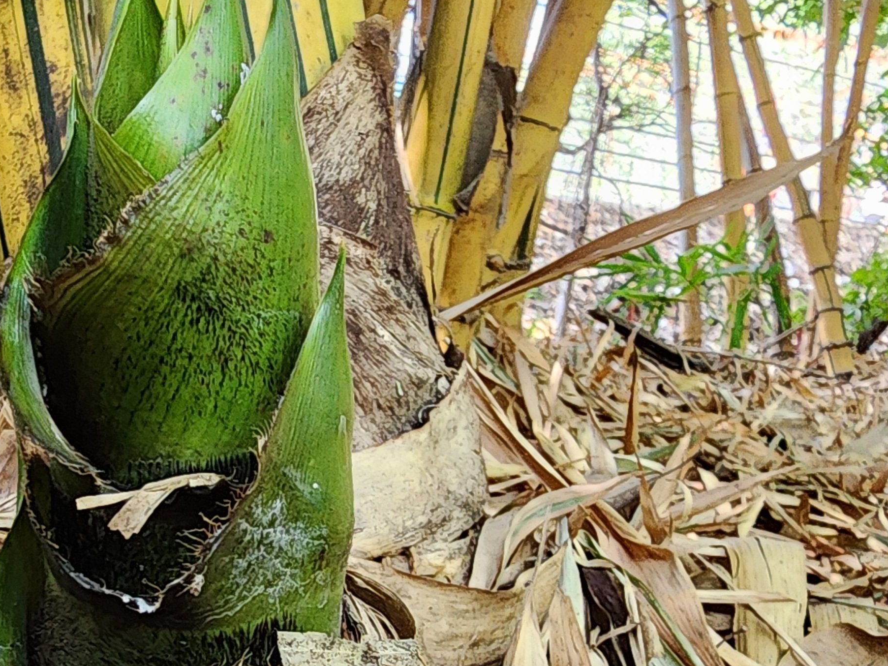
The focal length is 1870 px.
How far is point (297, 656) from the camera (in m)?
0.60
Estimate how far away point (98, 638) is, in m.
0.59
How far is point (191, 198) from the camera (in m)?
0.57
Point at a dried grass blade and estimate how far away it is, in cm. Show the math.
Location: (637, 233)
Endpoints: (441, 320), (830, 147)
Size in the image = √((830 - 441)² + (320 - 147)²) = 426 px
Real size ≈ 23.6 cm
Distance = focal length · real size / size in the image = 1870 · 23.6 / 426 = 103.6 cm
